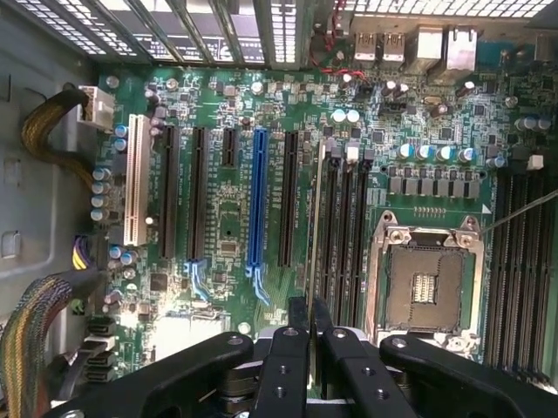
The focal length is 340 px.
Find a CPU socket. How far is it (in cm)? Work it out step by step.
Position in the image: (427, 280)
Edges: (369, 276), (481, 283)
Size in the image = √((481 − 369)² + (283 − 276)²) = 112 px
True size ≈ 7.6 cm
Distance = focal length × true size ÷ size in the image = 340 × 7.6 ÷ 112 = 23.1 cm
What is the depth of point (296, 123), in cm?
23.0
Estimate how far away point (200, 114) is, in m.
0.231
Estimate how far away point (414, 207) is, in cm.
23.0
